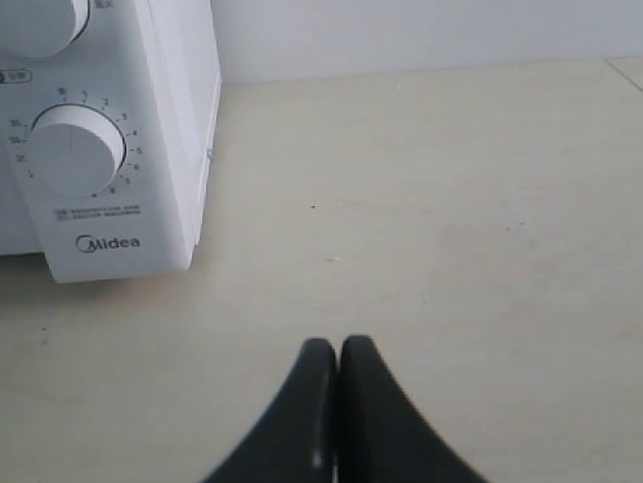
Question: the dial panel @ (125,72) vs the surface at (232,268), which is further away
Answer: the surface at (232,268)

Question: Tell me if the surface at (62,428) is farther away than the surface at (518,156).
Answer: no

Question: Of the surface at (590,119) and the surface at (267,357), which sits deeper in the scene?
Answer: the surface at (590,119)

Question: Which one is farther, camera-wise: the surface at (97,10) or the surface at (612,289)?
Answer: the surface at (612,289)

